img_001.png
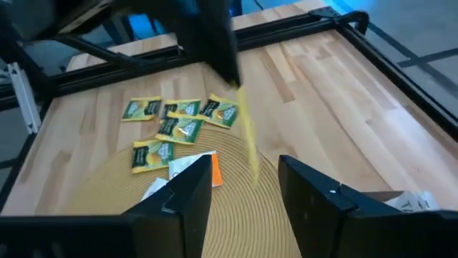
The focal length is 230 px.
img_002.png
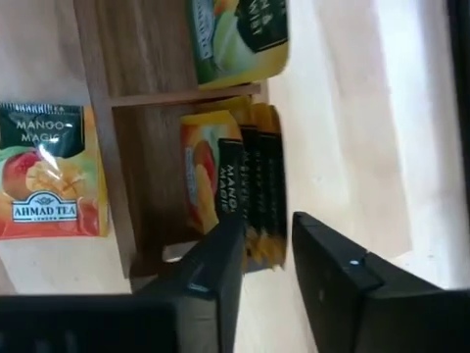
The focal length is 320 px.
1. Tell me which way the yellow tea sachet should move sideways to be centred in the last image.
right
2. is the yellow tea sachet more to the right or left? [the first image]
left
